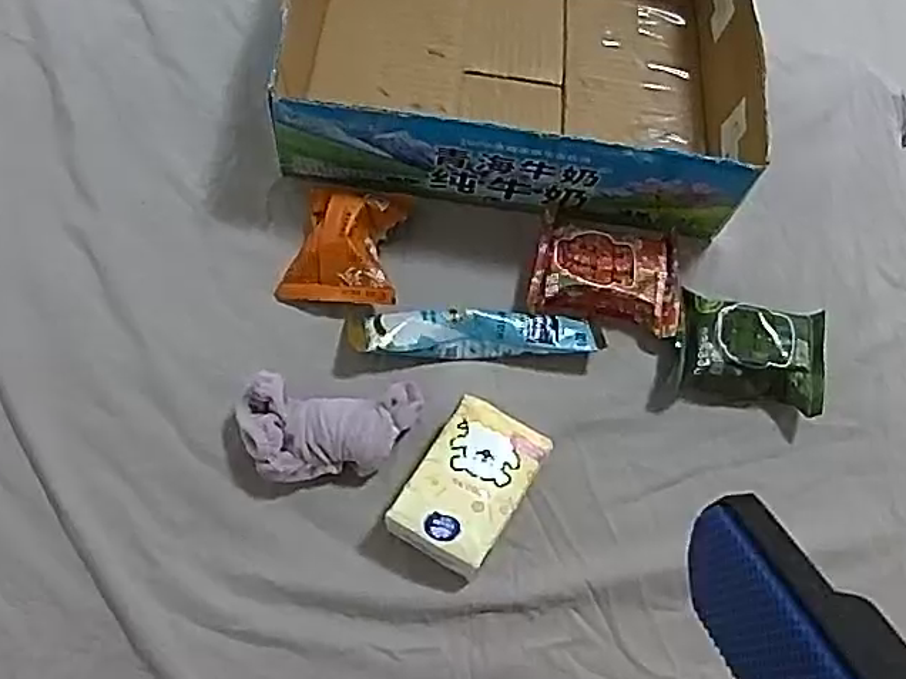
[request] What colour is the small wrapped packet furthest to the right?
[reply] It is dark green.
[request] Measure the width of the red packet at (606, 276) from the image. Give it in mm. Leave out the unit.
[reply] 63
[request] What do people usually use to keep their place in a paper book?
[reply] A bookmark
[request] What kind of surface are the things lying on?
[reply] A wrinkled grey cloth
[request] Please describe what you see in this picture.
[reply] An open cardboard box with Chinese writing on its side sits at the top of the scene. In front of it are several small wrapped packets, a bundled piece of fabric and a small pack with a cartoon animal on it. Part of a blue and black object, probably the gripper, shows in the lower right corner.
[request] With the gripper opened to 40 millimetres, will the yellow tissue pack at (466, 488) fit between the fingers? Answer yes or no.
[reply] No
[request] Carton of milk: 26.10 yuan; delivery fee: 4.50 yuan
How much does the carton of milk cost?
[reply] 26.10 yuan
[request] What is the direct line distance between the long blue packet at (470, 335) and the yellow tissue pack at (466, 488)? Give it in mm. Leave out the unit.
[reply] 115
